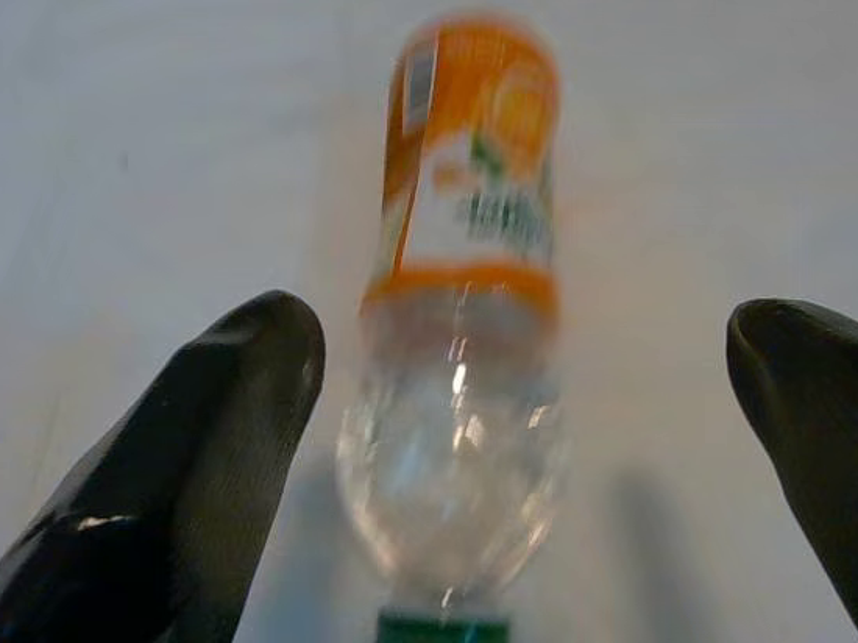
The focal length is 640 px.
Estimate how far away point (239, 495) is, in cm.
7.1
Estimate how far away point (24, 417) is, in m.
0.151
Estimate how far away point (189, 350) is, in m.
0.076
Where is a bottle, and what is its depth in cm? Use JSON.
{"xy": [465, 300], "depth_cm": 13.9}
